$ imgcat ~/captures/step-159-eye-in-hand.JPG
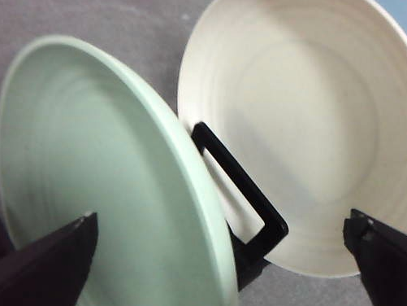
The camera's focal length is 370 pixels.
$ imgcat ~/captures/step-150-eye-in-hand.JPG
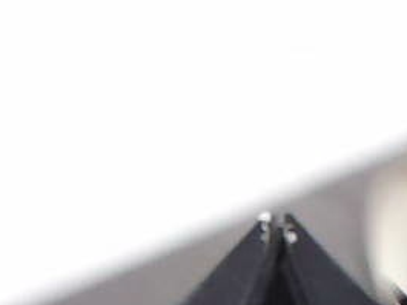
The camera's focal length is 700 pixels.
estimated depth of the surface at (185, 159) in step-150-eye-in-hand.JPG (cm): 90.2
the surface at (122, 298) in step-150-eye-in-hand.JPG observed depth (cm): 86.6
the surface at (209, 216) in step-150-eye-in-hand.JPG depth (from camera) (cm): 94.6
